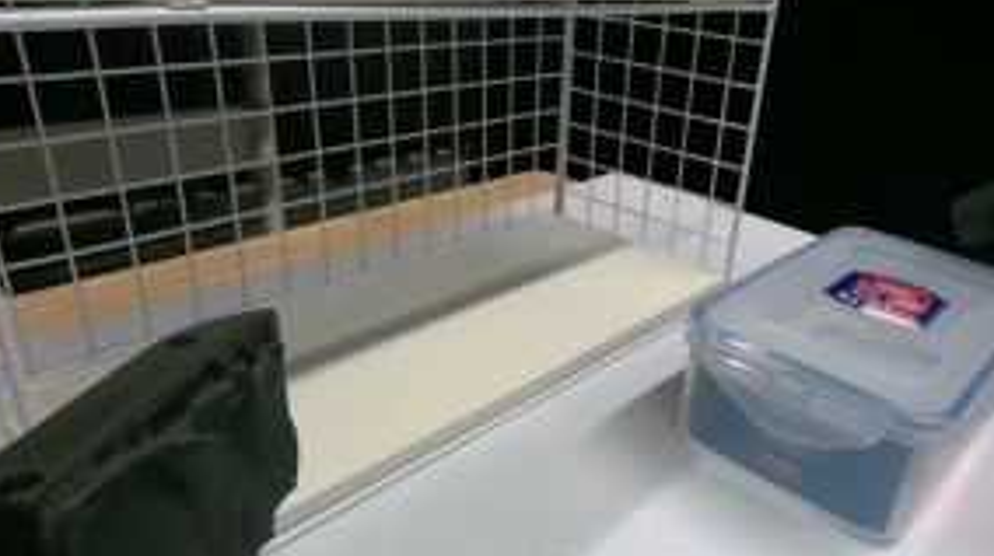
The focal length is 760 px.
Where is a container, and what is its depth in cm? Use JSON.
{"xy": [855, 351], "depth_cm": 32.7}
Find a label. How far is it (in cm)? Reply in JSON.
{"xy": [883, 295], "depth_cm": 38.0}
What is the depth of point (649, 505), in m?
0.33
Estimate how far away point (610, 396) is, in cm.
40.0
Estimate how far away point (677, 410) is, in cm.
39.4
